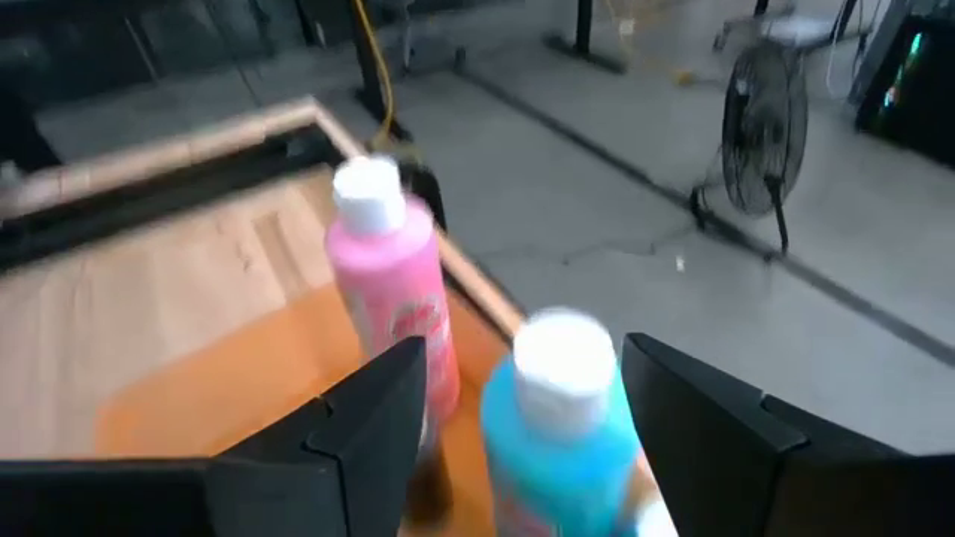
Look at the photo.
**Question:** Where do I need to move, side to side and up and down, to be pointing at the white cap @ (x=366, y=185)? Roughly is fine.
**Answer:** Left 2 in; up 1 in

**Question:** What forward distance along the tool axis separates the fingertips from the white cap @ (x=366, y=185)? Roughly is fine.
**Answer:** ~4 in

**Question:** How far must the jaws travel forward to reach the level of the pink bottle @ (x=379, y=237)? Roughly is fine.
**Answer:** ~4 in

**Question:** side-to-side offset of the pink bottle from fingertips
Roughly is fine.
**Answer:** Left 2 in

